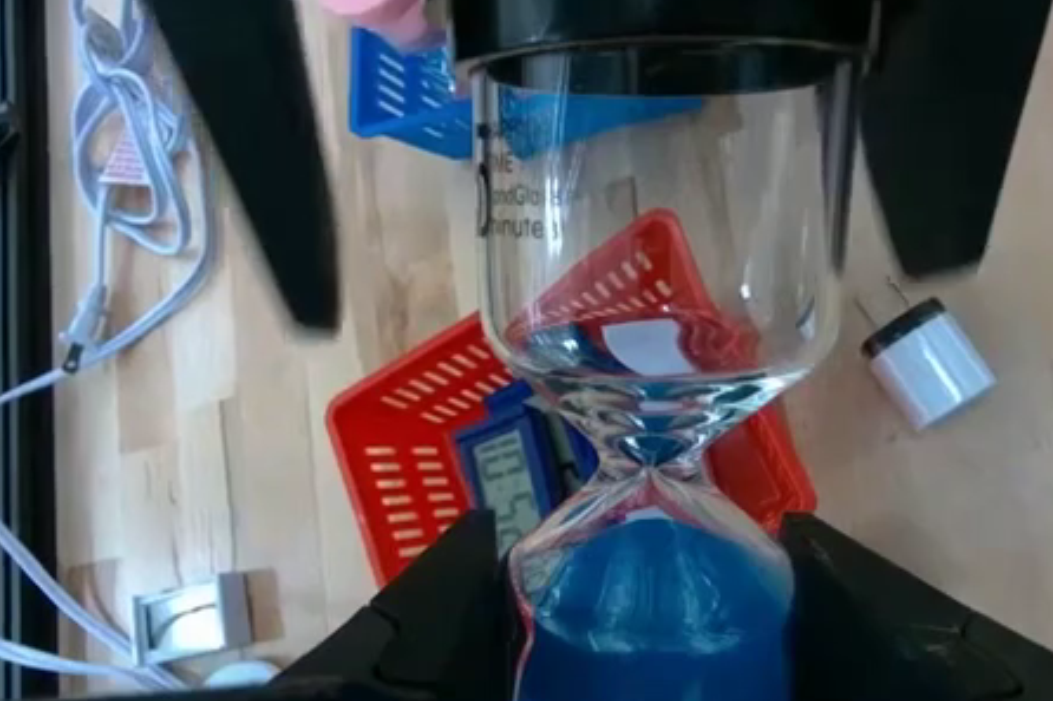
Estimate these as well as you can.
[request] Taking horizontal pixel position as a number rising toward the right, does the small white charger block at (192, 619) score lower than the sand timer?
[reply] yes
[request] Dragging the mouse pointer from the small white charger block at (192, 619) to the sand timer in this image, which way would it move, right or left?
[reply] right
